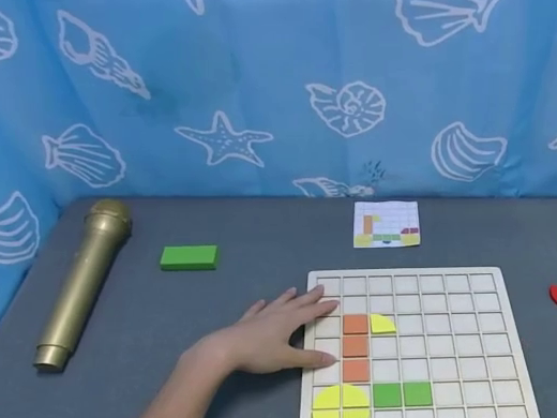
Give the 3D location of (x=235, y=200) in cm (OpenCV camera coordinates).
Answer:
(-5.6, -1.1, 72.8)

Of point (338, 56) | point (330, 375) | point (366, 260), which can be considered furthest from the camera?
point (366, 260)

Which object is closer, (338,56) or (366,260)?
(338,56)

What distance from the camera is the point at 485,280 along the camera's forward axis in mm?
543

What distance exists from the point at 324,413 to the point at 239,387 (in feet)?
0.293

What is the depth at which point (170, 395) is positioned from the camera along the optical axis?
1.350 ft

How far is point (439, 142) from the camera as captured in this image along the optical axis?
0.600 metres

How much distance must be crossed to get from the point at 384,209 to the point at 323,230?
8.6cm

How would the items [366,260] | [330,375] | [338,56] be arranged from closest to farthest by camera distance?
1. [330,375]
2. [338,56]
3. [366,260]

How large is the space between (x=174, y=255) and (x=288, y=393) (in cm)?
24.1

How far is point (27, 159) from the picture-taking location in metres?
0.683

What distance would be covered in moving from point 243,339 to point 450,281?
0.249 metres

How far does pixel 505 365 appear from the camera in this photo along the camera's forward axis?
45.6cm

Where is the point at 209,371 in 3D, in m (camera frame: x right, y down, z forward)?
(-0.056, 0.146, 0.417)

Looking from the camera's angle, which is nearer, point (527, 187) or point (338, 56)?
point (338, 56)

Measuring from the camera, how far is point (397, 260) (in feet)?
1.934

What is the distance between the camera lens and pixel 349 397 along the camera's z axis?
0.462 metres

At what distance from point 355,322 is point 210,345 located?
16.4 cm

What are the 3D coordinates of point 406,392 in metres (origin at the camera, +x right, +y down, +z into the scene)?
(0.120, 0.194, 0.455)

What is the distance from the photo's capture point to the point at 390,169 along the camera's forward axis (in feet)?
2.124

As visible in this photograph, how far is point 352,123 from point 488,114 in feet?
0.507

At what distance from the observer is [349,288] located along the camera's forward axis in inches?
22.18
